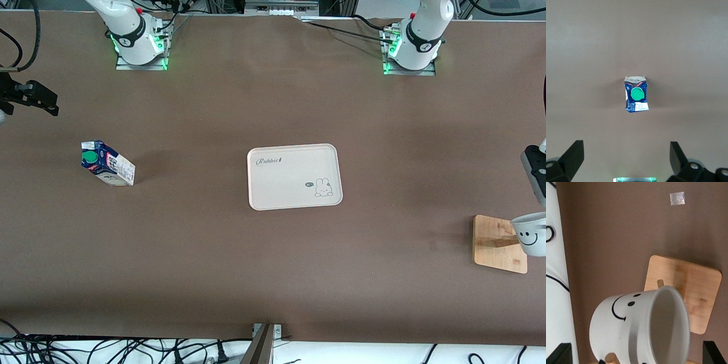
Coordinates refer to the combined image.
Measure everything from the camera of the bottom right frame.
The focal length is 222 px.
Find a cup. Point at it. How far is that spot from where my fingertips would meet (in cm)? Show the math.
Where the fingertips would meet: pixel (639, 346), depth ≈ 16.4 cm
Cup: pixel (634, 332), depth ≈ 20.4 cm
Forward = object depth - fingertip depth = 20.4 - 16.4 = 4.0 cm
Right of the fingertips ≈ -0.7 cm
Down from the fingertips ≈ 0.2 cm
Total distance = √(forward² + right² + down²) = √(4.0² + (-0.7)² + 0.2²) = 4.1 cm
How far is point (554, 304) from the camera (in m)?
0.615
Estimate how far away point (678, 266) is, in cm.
48.2
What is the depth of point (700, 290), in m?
0.486
